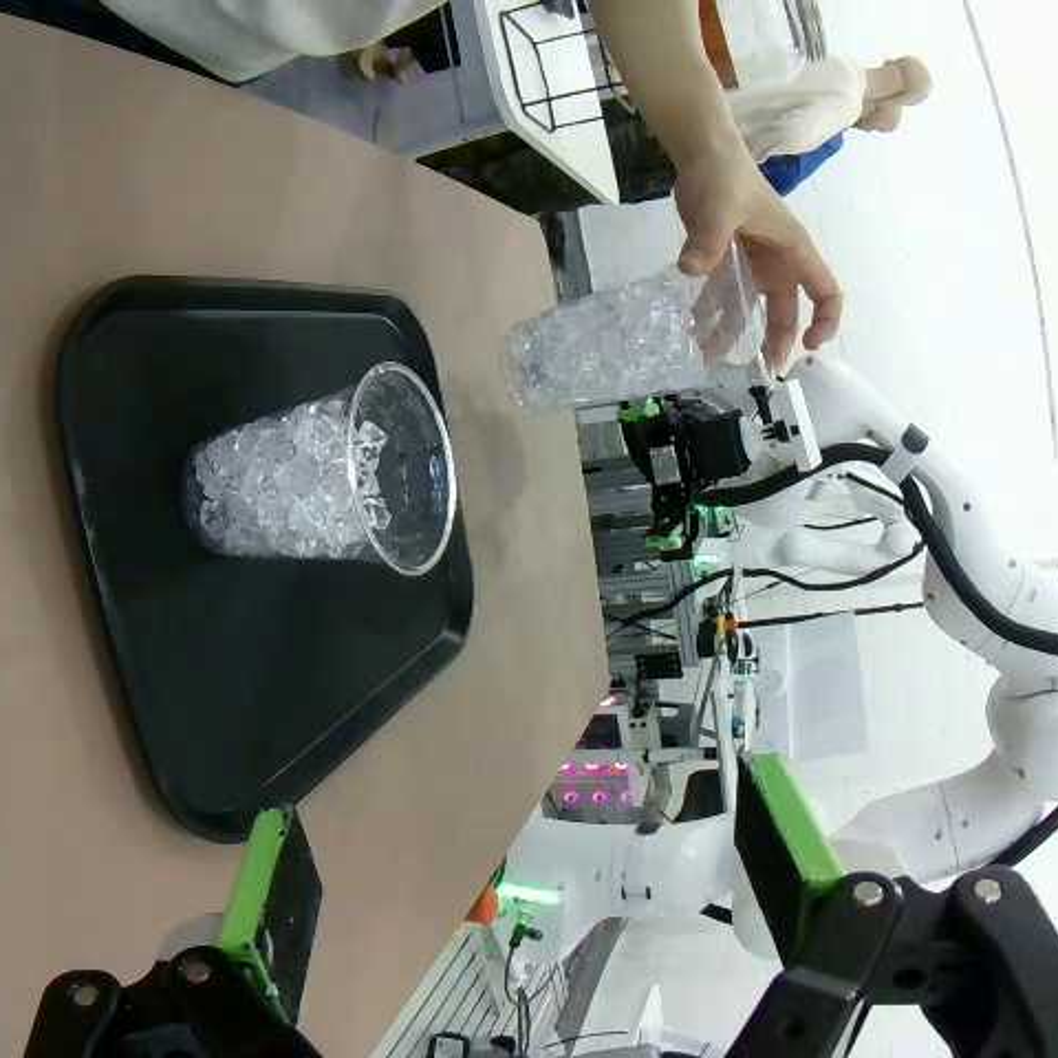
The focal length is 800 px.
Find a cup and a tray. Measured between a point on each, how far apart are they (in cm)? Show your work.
Cup: at (344, 474), depth ~ 32.0 cm
Tray: at (263, 666), depth ~ 40.2 cm
Offset in the image plane ~ 11.2 cm
Depth offset = 40.2 - 32.0 = 8.2 cm
Total distance = sqrt(offset in the image plane**2 + depth offset**2) = sqrt(11.2**2 + 8.2**2) = 13.9 cm
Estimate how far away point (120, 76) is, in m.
0.310
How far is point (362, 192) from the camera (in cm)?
52.9
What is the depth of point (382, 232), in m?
0.553
